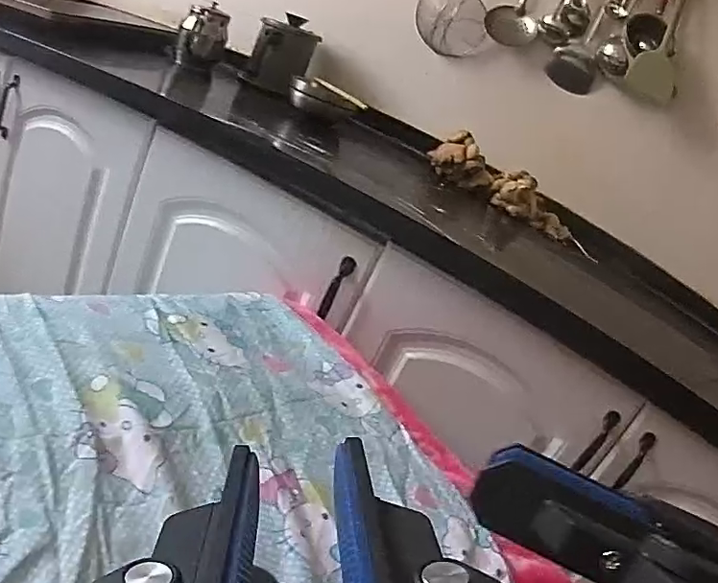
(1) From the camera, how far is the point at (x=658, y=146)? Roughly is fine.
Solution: The estimated depth of the point at (x=658, y=146) from the camera is 44 in.
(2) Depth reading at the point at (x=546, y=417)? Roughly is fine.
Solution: From the lens, the point at (x=546, y=417) is about 29 in away.
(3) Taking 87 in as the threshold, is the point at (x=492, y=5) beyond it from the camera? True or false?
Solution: False.
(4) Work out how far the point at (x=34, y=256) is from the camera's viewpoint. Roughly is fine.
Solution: The estimated depth of the point at (x=34, y=256) from the camera is 40 in.
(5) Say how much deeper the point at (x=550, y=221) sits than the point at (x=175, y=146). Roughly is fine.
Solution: The offset in depth of the point at (x=550, y=221) relative to the point at (x=175, y=146) is 10 in.
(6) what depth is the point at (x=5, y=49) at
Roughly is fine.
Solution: From the lens, the point at (x=5, y=49) is about 36 in away.
